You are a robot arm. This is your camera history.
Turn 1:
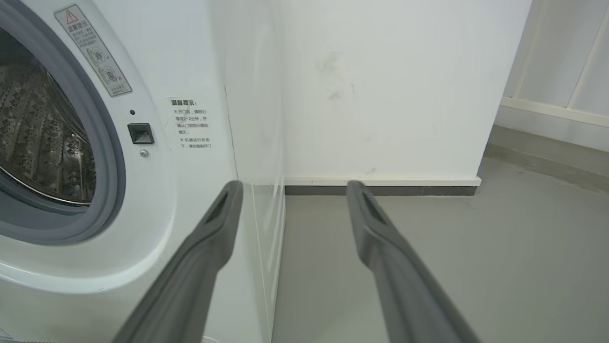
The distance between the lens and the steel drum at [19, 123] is 21 inches.
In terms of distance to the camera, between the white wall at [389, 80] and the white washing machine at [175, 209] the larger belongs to the white wall.
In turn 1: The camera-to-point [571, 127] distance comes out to 48 inches.
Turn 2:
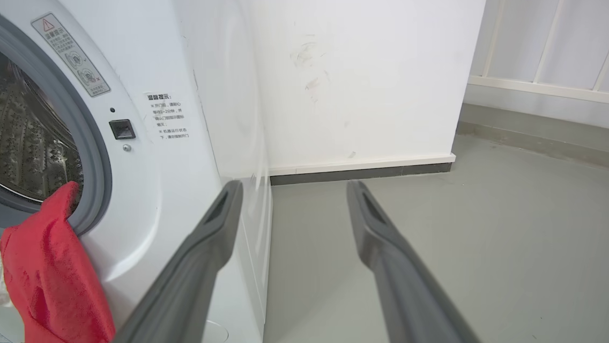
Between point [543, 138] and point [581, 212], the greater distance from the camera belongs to point [543, 138].
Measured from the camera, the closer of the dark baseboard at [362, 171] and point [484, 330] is point [484, 330].
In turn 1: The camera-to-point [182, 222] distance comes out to 12 inches.
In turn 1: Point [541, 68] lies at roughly 46 inches from the camera.
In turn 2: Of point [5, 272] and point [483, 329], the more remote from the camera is point [483, 329].
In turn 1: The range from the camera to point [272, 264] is 22 inches.
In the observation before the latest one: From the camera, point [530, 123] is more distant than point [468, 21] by 23 inches.
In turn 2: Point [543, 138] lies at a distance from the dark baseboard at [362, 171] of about 31 inches.
